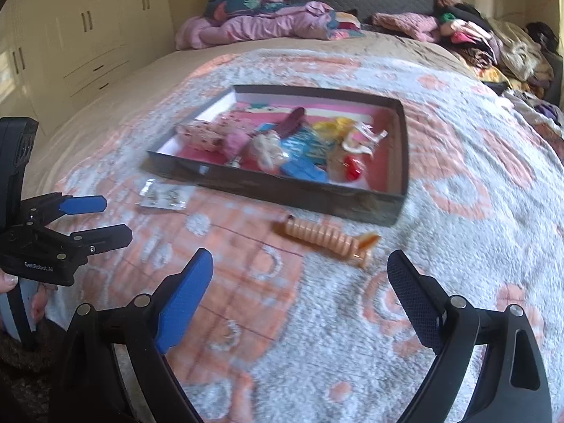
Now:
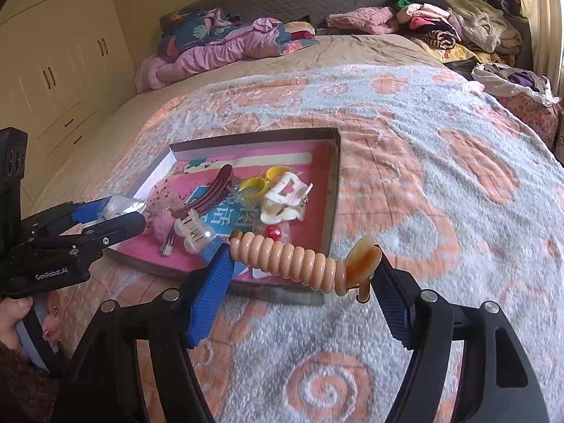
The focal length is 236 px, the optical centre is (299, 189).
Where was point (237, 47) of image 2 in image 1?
[286, 24]
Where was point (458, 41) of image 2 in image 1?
[494, 64]
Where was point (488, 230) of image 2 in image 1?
[512, 202]
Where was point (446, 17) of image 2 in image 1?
[487, 39]
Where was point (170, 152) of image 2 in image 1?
[231, 93]
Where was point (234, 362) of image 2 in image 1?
[304, 272]
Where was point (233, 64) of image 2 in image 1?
[280, 38]
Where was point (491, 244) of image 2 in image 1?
[514, 213]
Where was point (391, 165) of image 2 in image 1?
[439, 139]
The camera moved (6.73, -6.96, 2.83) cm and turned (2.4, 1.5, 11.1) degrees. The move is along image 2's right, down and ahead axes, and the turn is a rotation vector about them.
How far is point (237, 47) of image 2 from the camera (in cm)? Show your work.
Same point in image 1: (286, 24)
Lens distortion: too large to triangulate
Estimated depth ≈ 109.7 cm
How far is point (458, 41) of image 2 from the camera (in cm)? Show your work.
Same point in image 1: (494, 64)
Lens distortion: too large to triangulate
Estimated depth ≈ 99.6 cm
